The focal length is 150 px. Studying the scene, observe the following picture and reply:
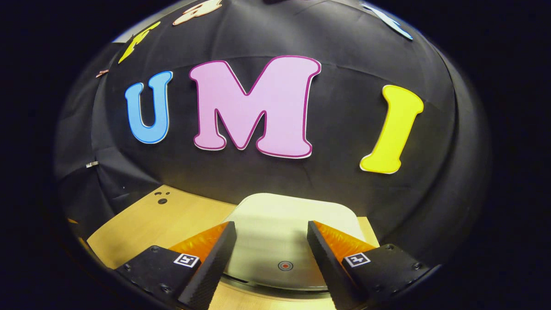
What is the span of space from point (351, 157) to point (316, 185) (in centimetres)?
14.2

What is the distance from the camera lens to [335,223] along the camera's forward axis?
190 mm

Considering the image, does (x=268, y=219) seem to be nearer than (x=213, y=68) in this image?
Yes

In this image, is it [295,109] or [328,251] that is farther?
[295,109]

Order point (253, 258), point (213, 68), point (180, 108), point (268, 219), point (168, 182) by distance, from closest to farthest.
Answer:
point (253, 258) → point (268, 219) → point (213, 68) → point (180, 108) → point (168, 182)

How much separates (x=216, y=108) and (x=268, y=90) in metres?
0.146

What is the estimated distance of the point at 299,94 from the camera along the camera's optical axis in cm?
30.5

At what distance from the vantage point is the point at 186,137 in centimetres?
40.9

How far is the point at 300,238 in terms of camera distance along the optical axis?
160 mm

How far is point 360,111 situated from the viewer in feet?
0.983

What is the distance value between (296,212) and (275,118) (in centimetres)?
23.6

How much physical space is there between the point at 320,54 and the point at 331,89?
0.106 m

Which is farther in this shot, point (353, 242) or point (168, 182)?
point (168, 182)

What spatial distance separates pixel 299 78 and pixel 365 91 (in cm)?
16.3

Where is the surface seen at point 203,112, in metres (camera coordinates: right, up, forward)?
(-0.199, 0.135, 0.360)

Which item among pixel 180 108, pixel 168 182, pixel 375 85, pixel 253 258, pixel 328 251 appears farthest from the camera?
pixel 168 182

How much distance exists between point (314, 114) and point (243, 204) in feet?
0.868

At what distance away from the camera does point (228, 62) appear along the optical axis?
0.292 metres

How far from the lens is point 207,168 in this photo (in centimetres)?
46.5

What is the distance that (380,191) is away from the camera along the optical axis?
398mm

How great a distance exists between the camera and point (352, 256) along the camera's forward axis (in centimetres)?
6.1

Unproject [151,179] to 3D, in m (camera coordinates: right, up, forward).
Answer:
(-0.707, -0.144, 0.604)

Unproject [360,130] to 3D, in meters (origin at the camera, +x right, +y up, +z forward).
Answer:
(0.213, 0.071, 0.322)
